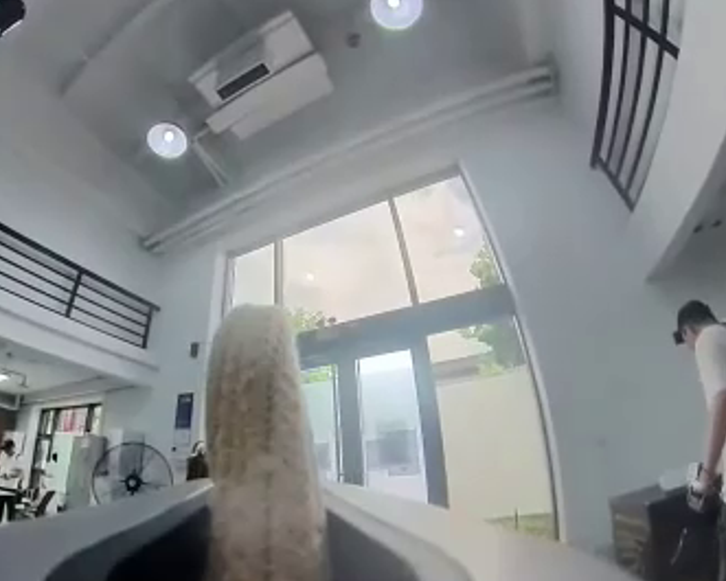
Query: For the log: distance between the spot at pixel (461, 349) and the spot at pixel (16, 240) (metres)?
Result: 5.34 m
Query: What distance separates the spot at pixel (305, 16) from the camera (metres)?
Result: 3.53 m
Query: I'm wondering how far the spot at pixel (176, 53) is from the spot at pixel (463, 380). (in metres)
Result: 5.35 m
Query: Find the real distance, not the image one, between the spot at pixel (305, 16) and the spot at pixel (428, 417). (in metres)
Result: 4.83 m
